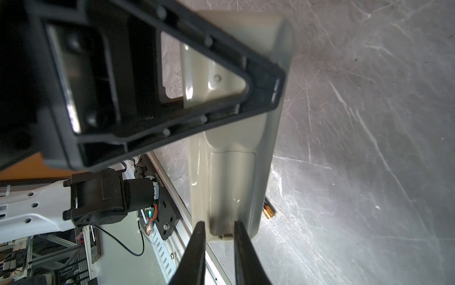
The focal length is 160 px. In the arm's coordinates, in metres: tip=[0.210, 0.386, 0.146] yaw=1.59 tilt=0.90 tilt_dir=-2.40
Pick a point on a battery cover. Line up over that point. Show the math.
Battery cover: at (231, 192)
Going straight down, the gripper lands at: (220, 229)
Error right in the image ~ 0.011 m
Error up in the image ~ 0.021 m
Image right, in the arm's axes = (cos(yaw), sin(yaw)) = (cos(1.59), sin(1.59)) = (-0.019, 1.000)
Image up, in the arm's axes = (-sin(yaw), cos(yaw)) = (-1.000, -0.019)
Move = error right * image right + error up * image up = 0.011 * (-0.019, 1.000) + 0.021 * (-1.000, -0.019) = (-0.021, 0.011) m
Goal = tip + move = (0.210, 0.386) + (-0.021, 0.011) = (0.189, 0.397) m
Length of the move = sqrt((-0.021)**2 + 0.011**2) = 0.024 m
Lined up already (within 0.02 m)? 0.024 >= 0.02, so no
